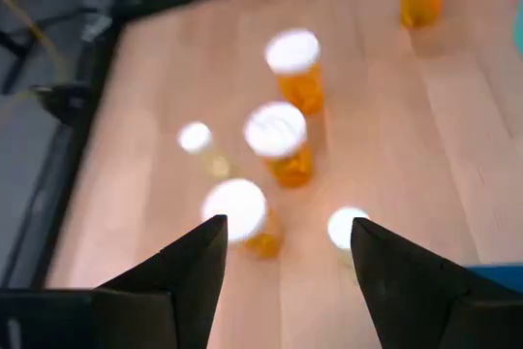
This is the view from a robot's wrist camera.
so is the small pale bottle located at [196, 142] more than 0.39m from the fingertips in a straight line or what? True or false?

False.

Is the end effector offset to the right relative to the white cap located at [234, 200]? True or false?

True.

Given the white cap located at [234, 200], is the small pale bottle located at [196, 142] down or up from it in the picture?

Up.

